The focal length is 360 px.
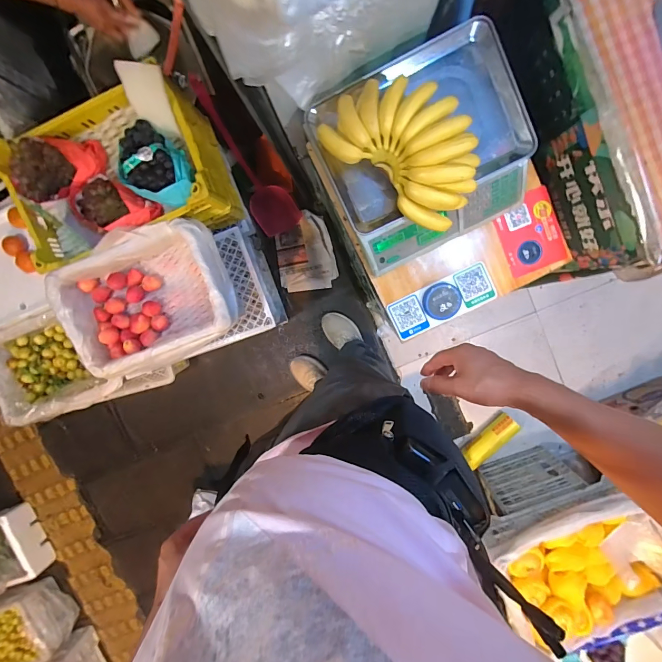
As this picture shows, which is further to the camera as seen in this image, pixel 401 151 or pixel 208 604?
pixel 401 151

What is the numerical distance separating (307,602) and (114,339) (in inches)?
35.72

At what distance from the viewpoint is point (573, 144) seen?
71.1 cm

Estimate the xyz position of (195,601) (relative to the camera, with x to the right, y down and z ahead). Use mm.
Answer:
(-98, 197, 258)

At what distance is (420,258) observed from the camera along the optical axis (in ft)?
2.50

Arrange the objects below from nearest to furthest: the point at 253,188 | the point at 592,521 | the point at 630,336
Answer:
the point at 592,521
the point at 253,188
the point at 630,336

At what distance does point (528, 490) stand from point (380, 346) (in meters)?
0.72

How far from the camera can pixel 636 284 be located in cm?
135.9

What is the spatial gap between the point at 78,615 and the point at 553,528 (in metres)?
2.13

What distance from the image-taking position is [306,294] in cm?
139.2

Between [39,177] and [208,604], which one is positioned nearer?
[208,604]

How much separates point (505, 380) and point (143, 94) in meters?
0.88

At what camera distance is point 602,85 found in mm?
566

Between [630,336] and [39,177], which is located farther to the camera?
[630,336]

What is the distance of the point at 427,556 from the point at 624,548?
4.040ft

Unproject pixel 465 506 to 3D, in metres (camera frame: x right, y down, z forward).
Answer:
(0.155, 0.202, 0.409)

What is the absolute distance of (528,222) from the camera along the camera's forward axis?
742 millimetres

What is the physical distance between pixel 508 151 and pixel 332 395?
1.713 feet

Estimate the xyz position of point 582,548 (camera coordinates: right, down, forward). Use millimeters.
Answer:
(738, 639, 1043)

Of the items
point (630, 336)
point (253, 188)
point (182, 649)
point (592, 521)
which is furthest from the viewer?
point (630, 336)

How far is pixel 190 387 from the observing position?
1.50 metres

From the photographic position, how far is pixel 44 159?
0.77 meters

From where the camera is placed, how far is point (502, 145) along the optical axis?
618 millimetres
